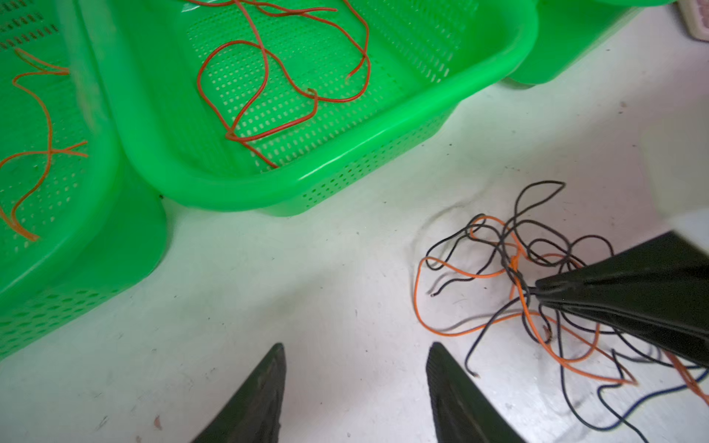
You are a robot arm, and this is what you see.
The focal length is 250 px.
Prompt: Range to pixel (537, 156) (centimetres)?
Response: approx. 23.7 cm

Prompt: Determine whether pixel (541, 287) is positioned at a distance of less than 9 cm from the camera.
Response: no

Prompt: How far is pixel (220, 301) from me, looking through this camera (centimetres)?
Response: approx. 18.6 cm

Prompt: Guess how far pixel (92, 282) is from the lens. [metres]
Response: approx. 0.142 m

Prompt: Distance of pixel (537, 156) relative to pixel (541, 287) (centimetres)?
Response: approx. 14.3 cm

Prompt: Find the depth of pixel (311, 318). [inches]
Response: approx. 7.2 in

